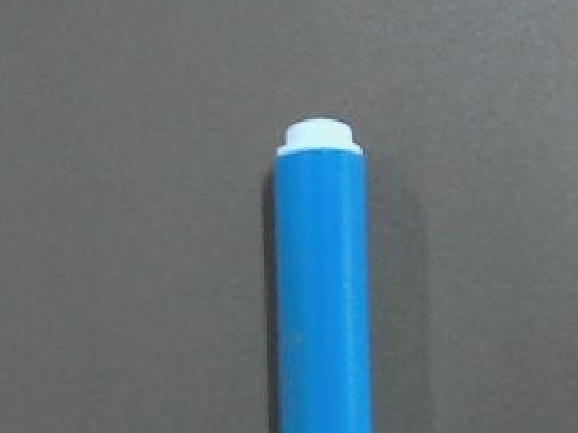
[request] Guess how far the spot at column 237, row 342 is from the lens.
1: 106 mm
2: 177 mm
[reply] 2
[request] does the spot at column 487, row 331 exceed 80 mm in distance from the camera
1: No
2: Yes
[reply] 2
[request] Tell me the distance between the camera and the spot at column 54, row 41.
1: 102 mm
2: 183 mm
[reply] 2
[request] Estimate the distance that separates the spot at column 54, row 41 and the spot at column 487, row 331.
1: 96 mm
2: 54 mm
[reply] 1
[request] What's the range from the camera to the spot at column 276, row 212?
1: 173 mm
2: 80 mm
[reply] 1
